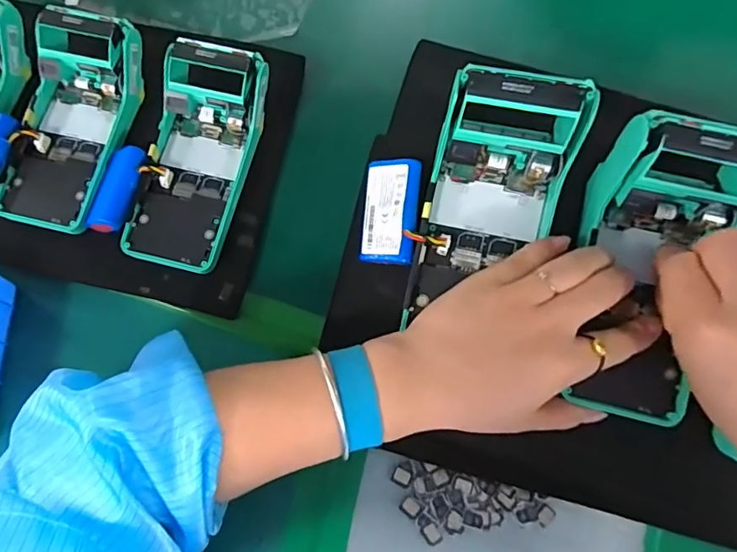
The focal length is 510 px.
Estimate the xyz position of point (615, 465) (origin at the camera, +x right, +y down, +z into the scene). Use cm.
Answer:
(16.3, 12.7, 37.3)

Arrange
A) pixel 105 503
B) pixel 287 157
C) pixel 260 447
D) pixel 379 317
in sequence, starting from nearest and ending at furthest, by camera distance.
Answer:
pixel 105 503 → pixel 260 447 → pixel 379 317 → pixel 287 157

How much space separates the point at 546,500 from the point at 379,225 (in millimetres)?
231

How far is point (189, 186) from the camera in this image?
0.39 metres

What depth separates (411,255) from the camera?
0.33 meters

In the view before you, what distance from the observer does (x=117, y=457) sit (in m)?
0.23

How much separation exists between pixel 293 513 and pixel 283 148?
289mm

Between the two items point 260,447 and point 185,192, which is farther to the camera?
point 185,192

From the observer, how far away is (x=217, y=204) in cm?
38.0

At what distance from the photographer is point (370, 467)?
37.6 centimetres

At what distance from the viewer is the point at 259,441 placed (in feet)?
0.88

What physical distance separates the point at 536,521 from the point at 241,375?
0.24 meters

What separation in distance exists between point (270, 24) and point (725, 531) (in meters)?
0.51

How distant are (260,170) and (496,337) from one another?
23.7cm

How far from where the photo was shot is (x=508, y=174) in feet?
1.12

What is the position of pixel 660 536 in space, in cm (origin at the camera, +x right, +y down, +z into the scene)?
(20.2, 18.4, 39.6)

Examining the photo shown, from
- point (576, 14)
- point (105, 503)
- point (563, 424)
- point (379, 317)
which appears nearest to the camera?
point (105, 503)

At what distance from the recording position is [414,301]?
0.33 meters

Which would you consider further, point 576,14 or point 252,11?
point 576,14

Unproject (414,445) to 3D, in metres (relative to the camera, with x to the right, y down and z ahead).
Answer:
(0.031, 0.122, 0.379)

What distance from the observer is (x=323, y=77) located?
0.46m

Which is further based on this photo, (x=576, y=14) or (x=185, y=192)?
(x=576, y=14)

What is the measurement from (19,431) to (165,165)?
0.22 meters
